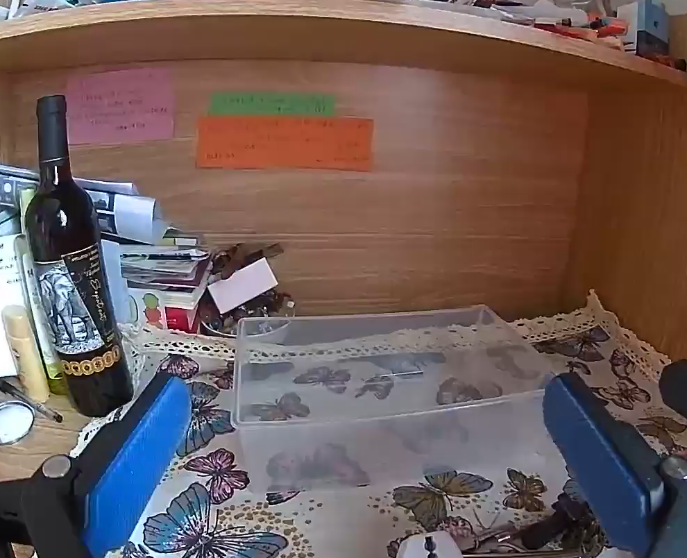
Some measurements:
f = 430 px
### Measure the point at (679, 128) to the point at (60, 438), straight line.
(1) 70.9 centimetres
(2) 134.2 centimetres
(1) 70.9 centimetres

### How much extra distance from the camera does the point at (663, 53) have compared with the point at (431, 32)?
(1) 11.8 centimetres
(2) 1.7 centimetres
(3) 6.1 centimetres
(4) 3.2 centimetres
(3) 6.1 centimetres

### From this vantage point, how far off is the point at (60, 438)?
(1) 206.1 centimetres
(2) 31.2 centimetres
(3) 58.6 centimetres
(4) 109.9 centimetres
(2) 31.2 centimetres

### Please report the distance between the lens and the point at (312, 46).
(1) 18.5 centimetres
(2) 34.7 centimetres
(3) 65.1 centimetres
(2) 34.7 centimetres

